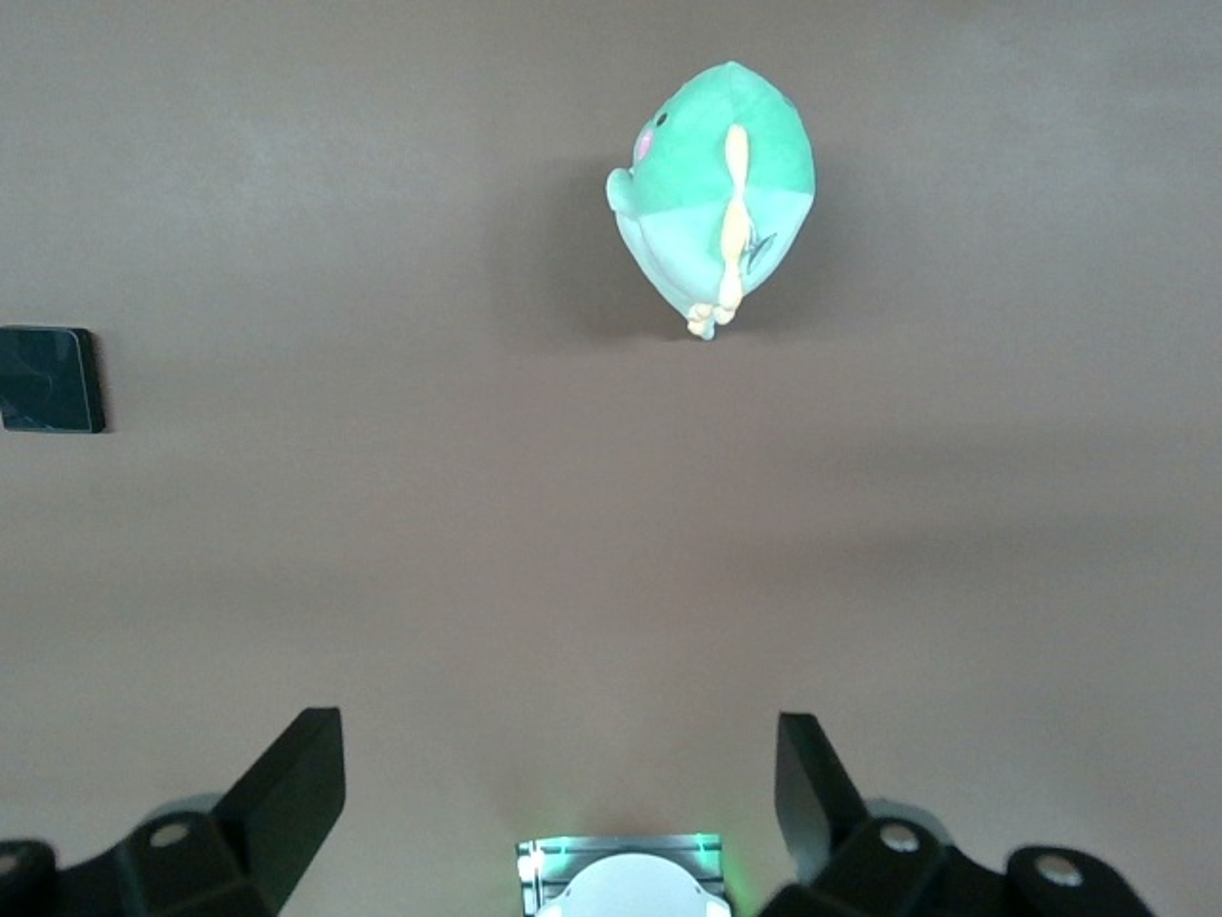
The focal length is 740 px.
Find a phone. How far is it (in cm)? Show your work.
Location: (48, 381)
Edges: (53, 327), (53, 432)
Span in pixels = 432 − 327 = 105 px
Actual span ≈ 8.5 cm
Distance from the camera = focal length × actual span ÷ span in pixels = 740 × 8.5 ÷ 105 = 59.9 cm
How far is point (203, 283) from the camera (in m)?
0.58
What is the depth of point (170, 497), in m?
0.62
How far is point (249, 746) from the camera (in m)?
0.68
